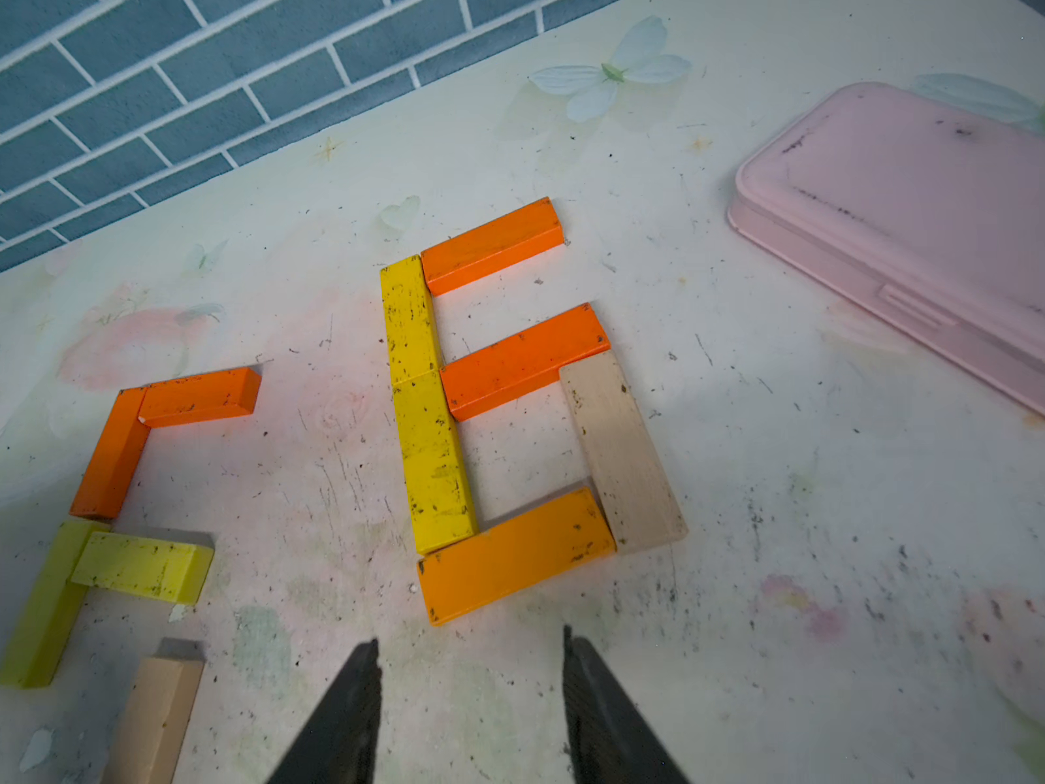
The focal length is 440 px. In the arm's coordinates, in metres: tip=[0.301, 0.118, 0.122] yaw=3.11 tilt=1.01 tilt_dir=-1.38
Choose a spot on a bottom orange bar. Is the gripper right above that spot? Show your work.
Bottom orange bar: at (543, 543)
Spot straight below the gripper: (545, 663)
Offset right in the image: about 0.005 m
Offset up in the image: about 0.043 m
Image right, in the arm's axes = (cos(yaw), sin(yaw)) = (cos(3.11), sin(3.11)) = (-1.000, 0.032)
Image up, in the arm's axes = (-sin(yaw), cos(yaw)) = (-0.032, -1.000)
Move = offset right * image right + offset up * image up = 0.005 * (-1.000, 0.032) + 0.043 * (-0.032, -1.000) = (-0.006, -0.043) m
New position = tip + move = (0.301, 0.118) + (-0.006, -0.043) = (0.295, 0.075) m
Distance to move = sqrt((-0.006)^2 + (-0.043)^2) = 0.043 m
Lined up (within 0.02 m)? 0.043 >= 0.02, so no
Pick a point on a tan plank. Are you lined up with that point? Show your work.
Tan plank: at (634, 491)
Spot straight below the gripper: (545, 663)
Offset right in the image: about 0.046 m
Offset up in the image: about 0.060 m
Image right, in the arm's axes = (cos(yaw), sin(yaw)) = (cos(3.11), sin(3.11)) = (-1.000, 0.032)
Image up, in the arm's axes = (-sin(yaw), cos(yaw)) = (-0.032, -1.000)
Move = offset right * image right + offset up * image up = 0.046 * (-1.000, 0.032) + 0.060 * (-0.032, -1.000) = (-0.048, -0.059) m
New position = tip + move = (0.301, 0.118) + (-0.048, -0.059) = (0.253, 0.059) m
Distance to move = sqrt((-0.048)^2 + (-0.059)^2) = 0.076 m
Lined up (within 0.02 m)? 0.076 >= 0.02, so no
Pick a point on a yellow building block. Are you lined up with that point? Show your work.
Yellow building block: at (443, 510)
Spot straight below the gripper: (545, 663)
Offset right in the image: about -0.042 m
Offset up in the image: about 0.060 m
Image right, in the arm's axes = (cos(yaw), sin(yaw)) = (cos(3.11), sin(3.11)) = (-1.000, 0.032)
Image up, in the arm's axes = (-sin(yaw), cos(yaw)) = (-0.032, -1.000)
Move = offset right * image right + offset up * image up = -0.042 * (-1.000, 0.032) + 0.060 * (-0.032, -1.000) = (0.040, -0.061) m
New position = tip + move = (0.301, 0.118) + (0.040, -0.061) = (0.341, 0.057) m
Distance to move = sqrt(0.040^2 + (-0.061)^2) = 0.073 m
Lined up (within 0.02 m)? 0.073 >= 0.02, so no
